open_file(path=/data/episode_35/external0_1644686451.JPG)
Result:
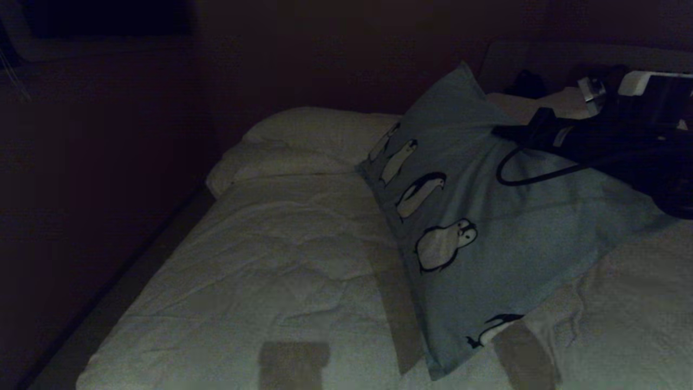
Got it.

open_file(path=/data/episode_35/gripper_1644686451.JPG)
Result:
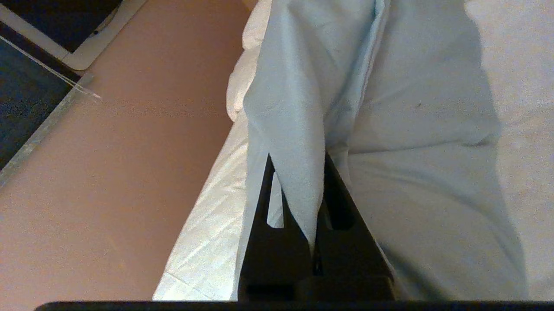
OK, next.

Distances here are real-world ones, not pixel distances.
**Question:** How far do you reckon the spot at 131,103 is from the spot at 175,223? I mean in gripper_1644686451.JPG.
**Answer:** Around 0.75 m.

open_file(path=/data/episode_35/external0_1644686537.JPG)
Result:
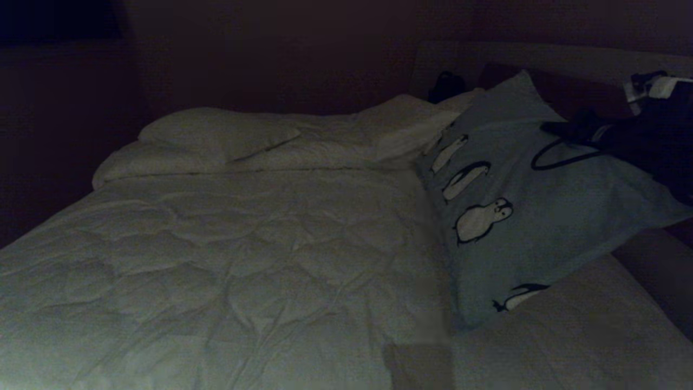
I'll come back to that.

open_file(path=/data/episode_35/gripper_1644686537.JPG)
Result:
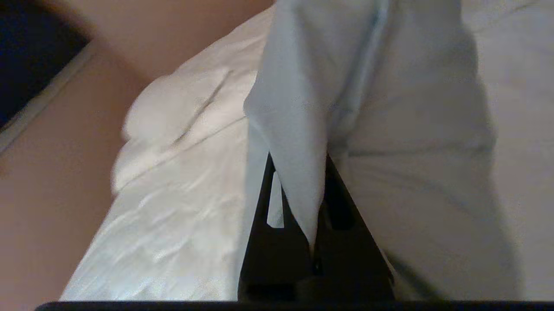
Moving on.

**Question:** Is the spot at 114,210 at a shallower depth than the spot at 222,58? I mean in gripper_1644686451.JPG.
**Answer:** yep

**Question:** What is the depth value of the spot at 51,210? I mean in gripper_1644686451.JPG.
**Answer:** It's 1.28 m away.

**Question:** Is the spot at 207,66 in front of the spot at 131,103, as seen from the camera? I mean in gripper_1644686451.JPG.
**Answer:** nope

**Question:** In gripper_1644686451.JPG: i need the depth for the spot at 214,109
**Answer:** Depth: 1.96 m.

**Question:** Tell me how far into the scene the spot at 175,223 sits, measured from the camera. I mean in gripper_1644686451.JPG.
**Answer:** Maybe 1.70 m.

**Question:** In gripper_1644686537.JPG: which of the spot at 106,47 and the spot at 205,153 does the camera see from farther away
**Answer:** The spot at 106,47.

